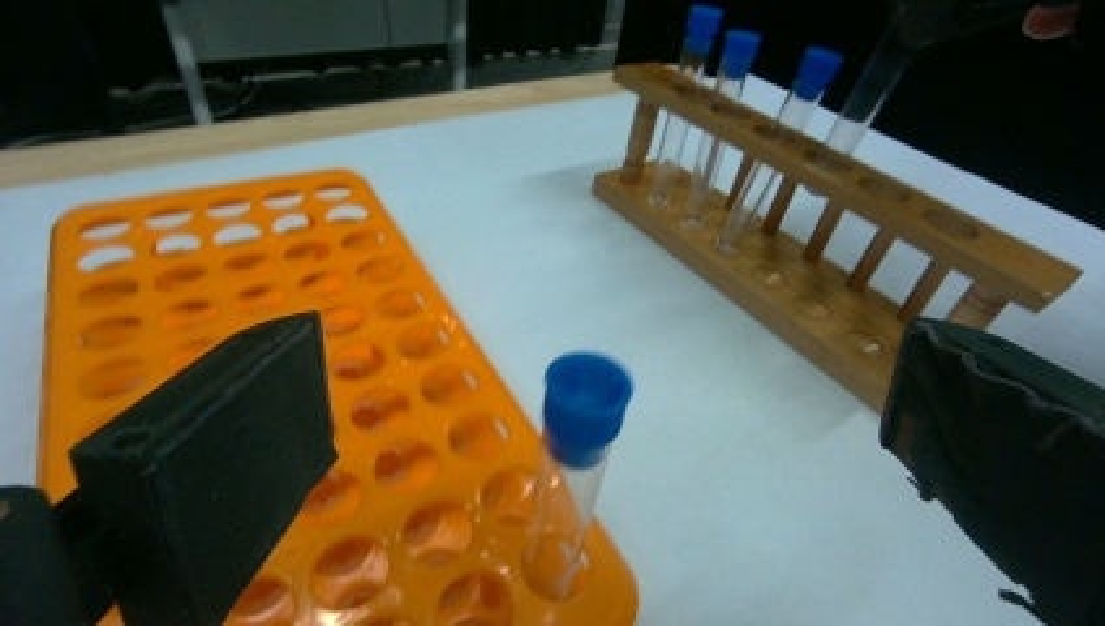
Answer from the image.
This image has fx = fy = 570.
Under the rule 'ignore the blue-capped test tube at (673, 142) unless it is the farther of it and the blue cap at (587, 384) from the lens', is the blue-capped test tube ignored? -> No.
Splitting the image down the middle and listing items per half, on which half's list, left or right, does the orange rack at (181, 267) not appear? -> Right.
